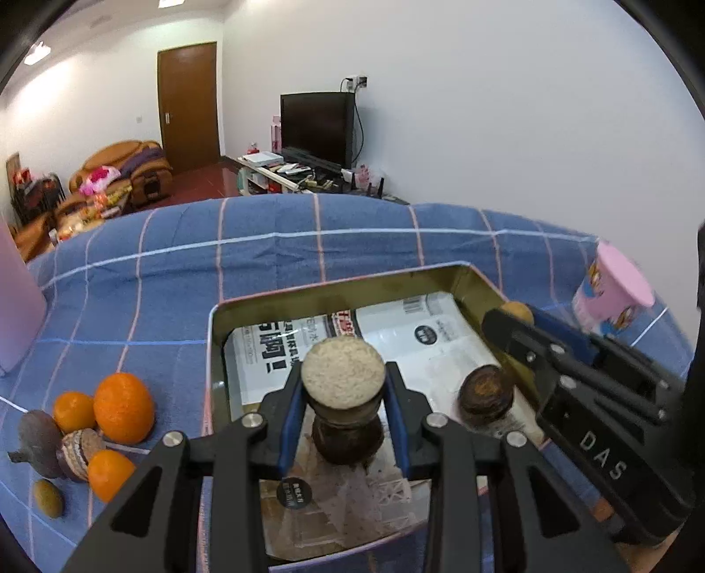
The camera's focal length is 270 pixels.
Operator: Tell me the distance from the viewpoint to the tin at (x=211, y=347). Measure in cm.
Robot: 13.3
Operator: Estimate the true distance between the black television at (x=317, y=128) and the blue-checked worktop at (x=146, y=282). Measure in cm.
Robot: 156.2
Operator: closer one? the blue-checked worktop at (x=146, y=282) / the shrivelled fruit at (x=484, y=394)
Robot: shrivelled fruit
Operator: how far the dark cut fruit at (x=343, y=399) from the shrivelled fruit at (x=484, y=394)
Measure in cm.
Robot: 10.3
Operator: Okay, the black television at (x=317, y=128) versus the blue checked cloth at (x=308, y=246): which one's closer to the camera?
Robot: blue checked cloth
Operator: Depth to the dark cut fruit at (x=343, y=399), please. Measure in cm.
Robot: 9.2
